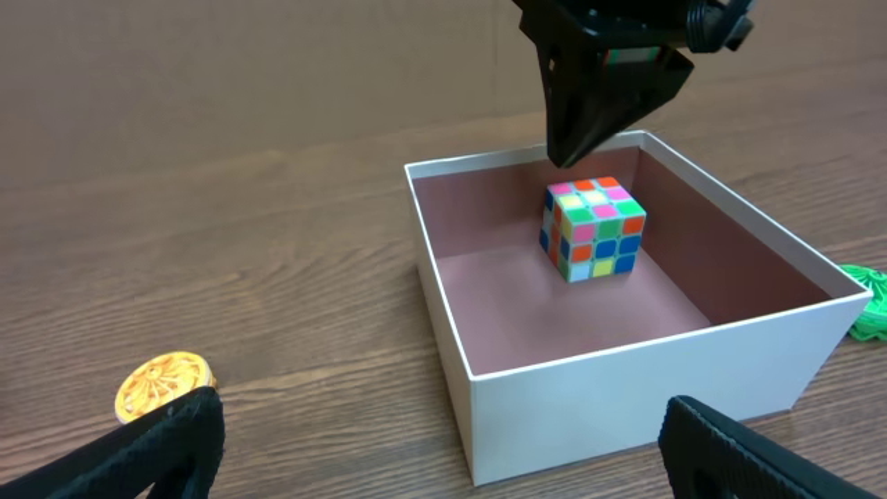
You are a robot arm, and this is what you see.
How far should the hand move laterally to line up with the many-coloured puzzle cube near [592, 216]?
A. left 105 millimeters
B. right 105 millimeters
B
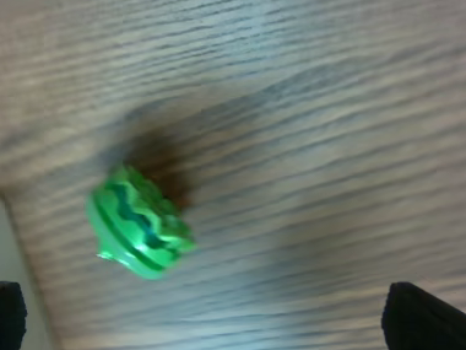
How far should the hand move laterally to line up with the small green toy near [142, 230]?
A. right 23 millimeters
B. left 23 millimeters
B
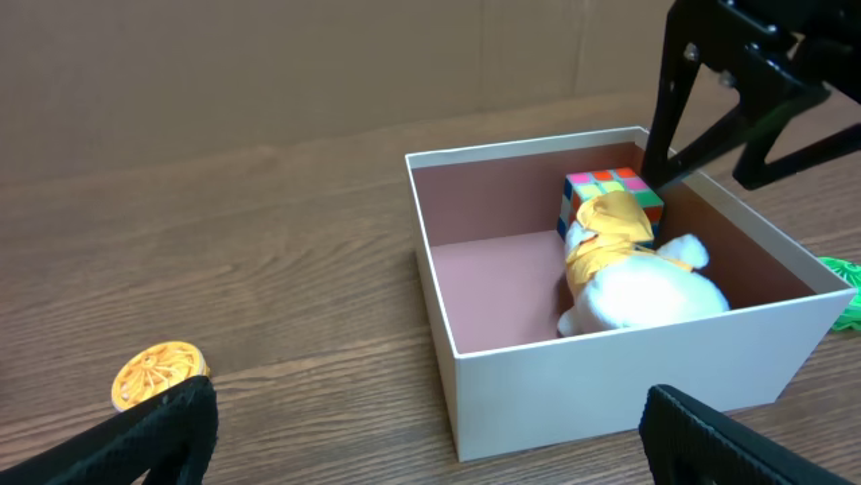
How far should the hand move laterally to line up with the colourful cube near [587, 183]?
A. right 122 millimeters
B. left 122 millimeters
A
